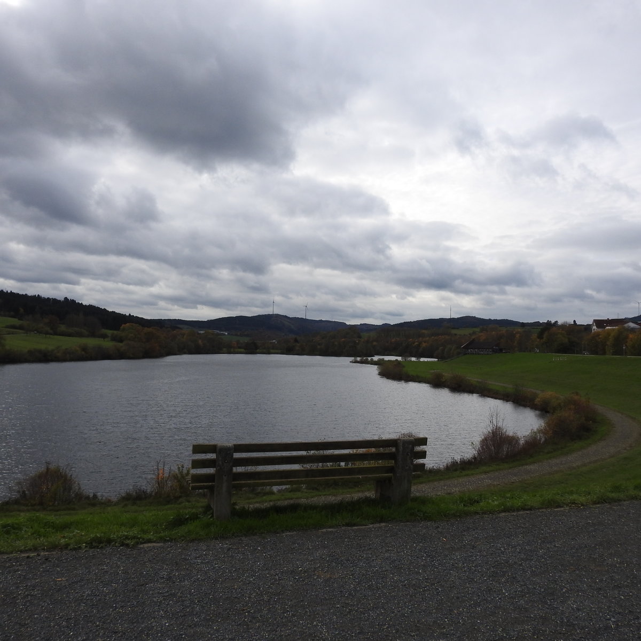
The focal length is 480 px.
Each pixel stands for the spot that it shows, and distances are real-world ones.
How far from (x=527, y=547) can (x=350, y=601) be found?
3000 millimetres

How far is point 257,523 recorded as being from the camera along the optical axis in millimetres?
7090

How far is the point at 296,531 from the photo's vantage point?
23.1 ft

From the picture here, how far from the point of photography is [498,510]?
8383 millimetres

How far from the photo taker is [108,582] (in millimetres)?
5332

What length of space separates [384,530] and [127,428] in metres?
28.5

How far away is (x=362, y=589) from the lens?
17.3 feet

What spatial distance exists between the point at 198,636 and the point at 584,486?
1089cm

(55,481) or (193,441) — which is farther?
(193,441)

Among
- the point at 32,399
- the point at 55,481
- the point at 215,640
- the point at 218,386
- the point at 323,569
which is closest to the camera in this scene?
the point at 215,640

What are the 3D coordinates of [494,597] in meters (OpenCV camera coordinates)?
(1.87, 2.97, 5.20)

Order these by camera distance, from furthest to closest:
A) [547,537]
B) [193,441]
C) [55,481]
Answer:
[193,441] → [55,481] → [547,537]

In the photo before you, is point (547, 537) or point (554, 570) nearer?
point (554, 570)

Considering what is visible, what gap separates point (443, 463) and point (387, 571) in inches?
743

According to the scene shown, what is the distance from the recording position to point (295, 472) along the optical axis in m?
7.93

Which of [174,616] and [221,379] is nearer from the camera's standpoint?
[174,616]

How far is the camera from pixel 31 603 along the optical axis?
15.9 feet

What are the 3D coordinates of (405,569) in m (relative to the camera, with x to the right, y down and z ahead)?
(1.01, 2.98, 5.79)

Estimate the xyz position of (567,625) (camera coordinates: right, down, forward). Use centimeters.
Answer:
(238, 295, 467)

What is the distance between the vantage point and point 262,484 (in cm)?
778

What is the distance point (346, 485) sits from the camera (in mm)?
15047

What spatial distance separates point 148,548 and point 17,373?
3047 inches

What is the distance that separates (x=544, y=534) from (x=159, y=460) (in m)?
19.8
